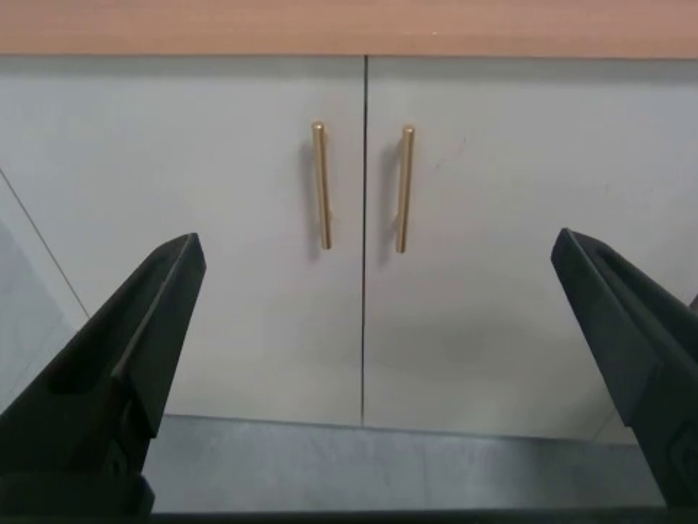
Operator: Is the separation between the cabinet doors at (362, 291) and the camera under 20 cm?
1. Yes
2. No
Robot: 2.
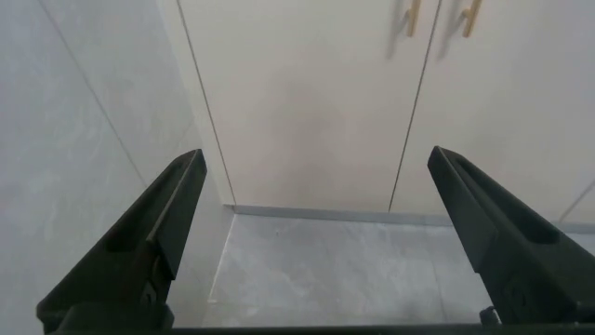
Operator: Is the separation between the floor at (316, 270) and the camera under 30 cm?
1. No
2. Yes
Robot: 1.
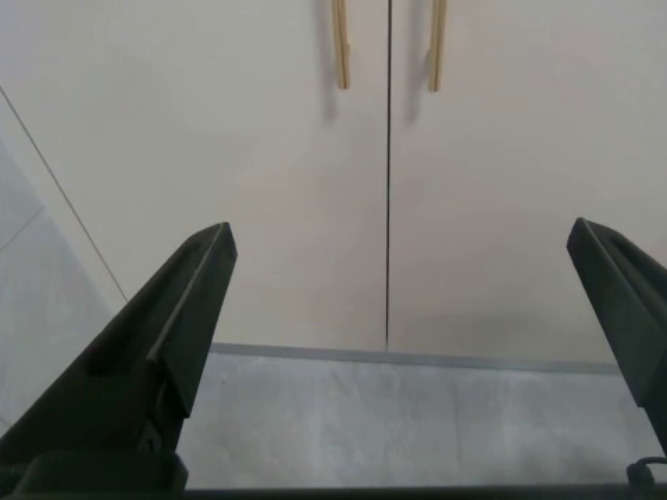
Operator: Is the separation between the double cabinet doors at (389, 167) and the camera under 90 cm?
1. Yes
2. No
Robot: 1.
